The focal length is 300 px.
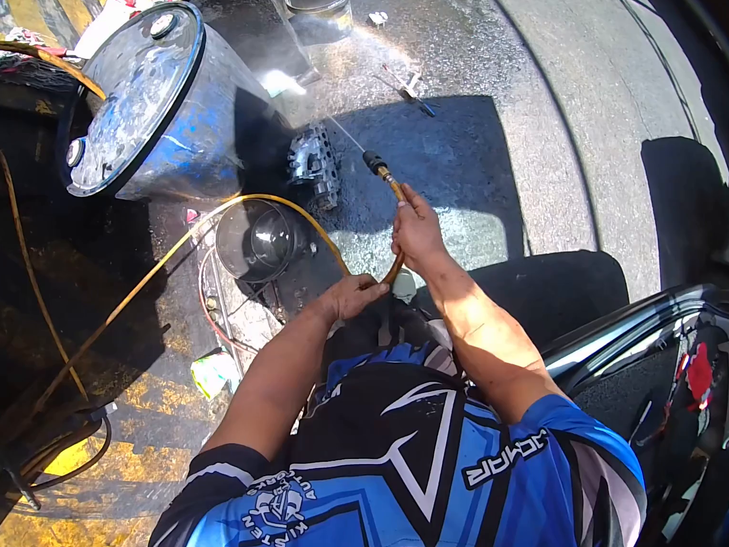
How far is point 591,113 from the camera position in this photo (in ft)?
3.970

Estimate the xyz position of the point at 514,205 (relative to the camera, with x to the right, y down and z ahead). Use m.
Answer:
(0.743, -0.341, 1.293)

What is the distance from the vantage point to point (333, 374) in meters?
0.524

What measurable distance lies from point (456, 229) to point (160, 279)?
1.355m

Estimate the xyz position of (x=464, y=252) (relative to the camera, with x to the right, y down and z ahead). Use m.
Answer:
(0.463, -0.101, 1.305)

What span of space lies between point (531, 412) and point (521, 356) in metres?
0.100

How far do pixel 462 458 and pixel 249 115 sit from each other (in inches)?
38.04

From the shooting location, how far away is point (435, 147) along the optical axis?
1.274 m

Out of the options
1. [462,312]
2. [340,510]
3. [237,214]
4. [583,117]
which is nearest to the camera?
[340,510]

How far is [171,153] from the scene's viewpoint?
524 mm

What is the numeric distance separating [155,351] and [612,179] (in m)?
2.513

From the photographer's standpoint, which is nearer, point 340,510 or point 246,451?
point 340,510

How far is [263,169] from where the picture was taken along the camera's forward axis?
1.041 metres

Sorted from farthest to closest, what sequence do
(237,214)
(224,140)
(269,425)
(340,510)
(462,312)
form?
(237,214), (224,140), (462,312), (269,425), (340,510)

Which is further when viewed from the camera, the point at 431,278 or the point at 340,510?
the point at 431,278

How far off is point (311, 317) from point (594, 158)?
5.806 ft

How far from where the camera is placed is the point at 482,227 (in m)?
1.283

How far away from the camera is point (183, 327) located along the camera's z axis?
3.895ft

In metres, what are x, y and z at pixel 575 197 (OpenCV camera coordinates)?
(1.144, -0.426, 1.248)

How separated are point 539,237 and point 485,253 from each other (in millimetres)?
320

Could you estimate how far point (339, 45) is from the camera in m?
1.272

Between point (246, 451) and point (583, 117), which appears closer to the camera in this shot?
point (246, 451)

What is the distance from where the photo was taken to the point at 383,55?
1266 mm
